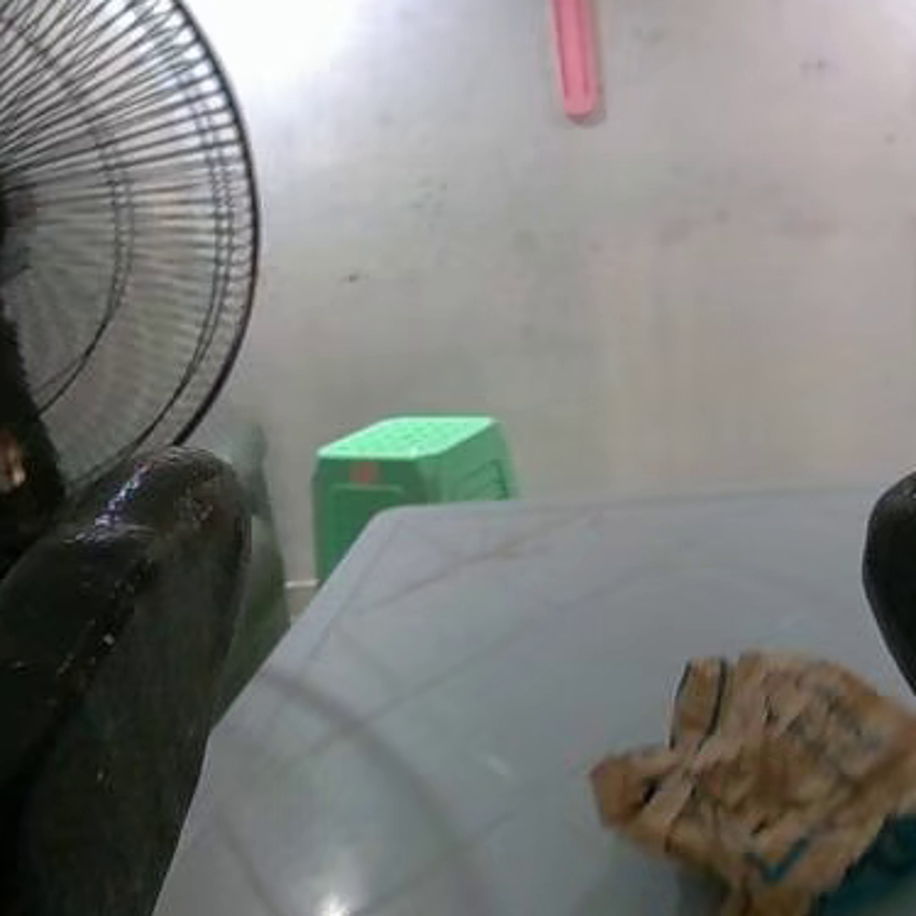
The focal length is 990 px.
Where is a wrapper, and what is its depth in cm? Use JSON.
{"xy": [792, 785], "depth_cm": 33.1}
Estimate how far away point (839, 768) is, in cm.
33.6
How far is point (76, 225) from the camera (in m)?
0.615
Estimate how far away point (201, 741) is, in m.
0.088
